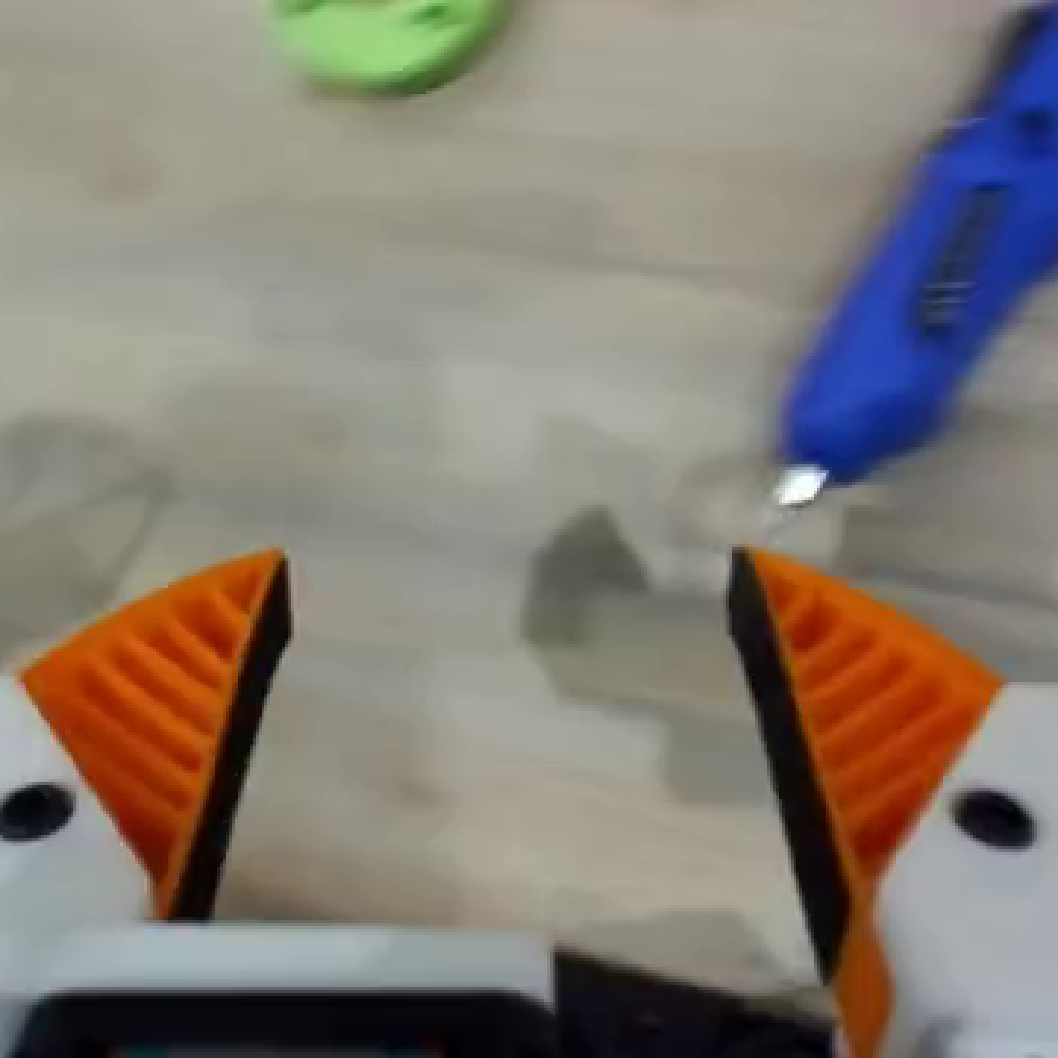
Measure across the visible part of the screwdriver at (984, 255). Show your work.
Actual size ≈ 4.9 cm
Endpoints: (895, 202), (1036, 287)
Size in pixels = √((1036 - 895)² + (287 - 202)²) = 165 px
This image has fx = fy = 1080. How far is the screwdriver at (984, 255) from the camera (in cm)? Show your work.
Depth = focal length × actual size / size in pixels = 1080 × 4.9 / 165 = 32.1 cm
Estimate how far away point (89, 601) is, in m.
0.45
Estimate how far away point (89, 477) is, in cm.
44.2
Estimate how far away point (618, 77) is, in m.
0.38
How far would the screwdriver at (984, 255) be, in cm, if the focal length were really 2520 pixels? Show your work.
Depth = focal length × actual size / size in pixels = 2520 × 4.9 / 165 = 74.8 cm
